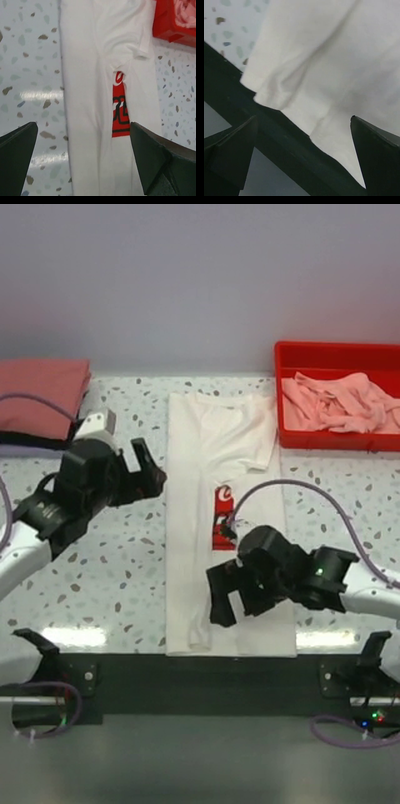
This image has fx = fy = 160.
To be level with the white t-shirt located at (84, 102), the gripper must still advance 142mm.
